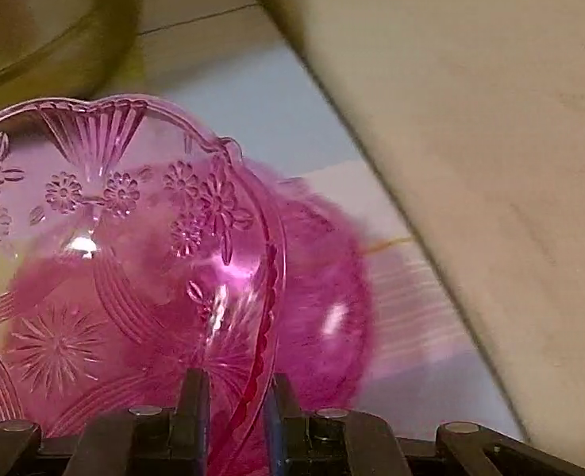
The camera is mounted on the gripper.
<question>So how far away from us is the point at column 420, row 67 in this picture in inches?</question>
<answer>11.3</answer>
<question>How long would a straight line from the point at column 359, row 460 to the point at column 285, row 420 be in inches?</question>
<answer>0.9</answer>
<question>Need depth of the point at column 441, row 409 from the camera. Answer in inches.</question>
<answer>10.8</answer>
